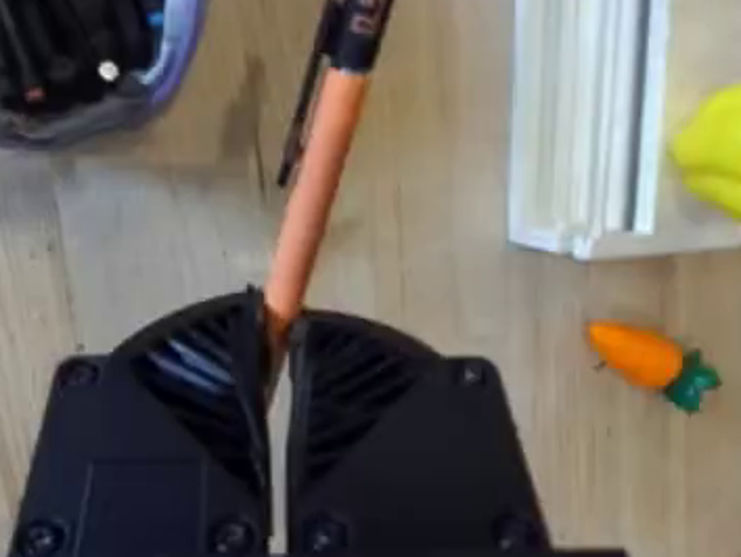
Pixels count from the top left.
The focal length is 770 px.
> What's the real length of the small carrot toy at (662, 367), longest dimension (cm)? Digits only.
7.1
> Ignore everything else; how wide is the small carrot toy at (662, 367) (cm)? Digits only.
2.8
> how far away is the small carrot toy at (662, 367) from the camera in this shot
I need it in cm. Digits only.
39.7
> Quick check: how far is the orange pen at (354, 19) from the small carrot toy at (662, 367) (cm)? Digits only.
31.5
